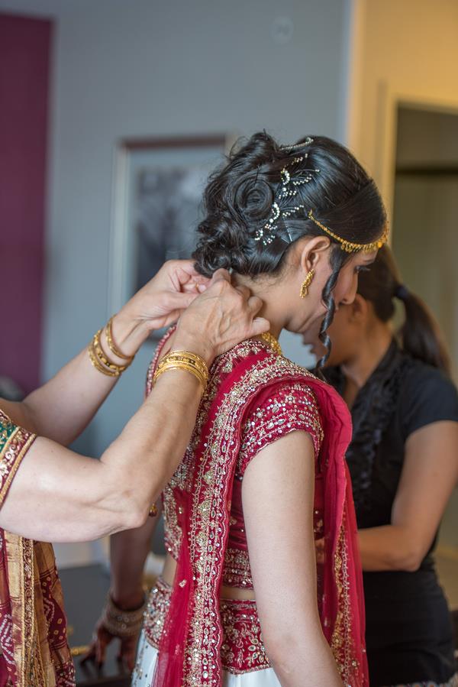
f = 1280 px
[request] Depth to the gold bangle at [184, 364], please. Give it in m. A rough figure will do. Number only.
[reply] 1.5
[request] distance from camera to the gold hair ornament at [349, 243], in m? A rough figure will do. Number only.
[reply] 1.7
[request] which is deeper point [132, 460] or point [367, 306]
[reply] point [367, 306]
[request] Tell me the distance from the viewpoint to point [211, 302]. Give it in m. A rough figure will do. Number only.
[reply] 1.6
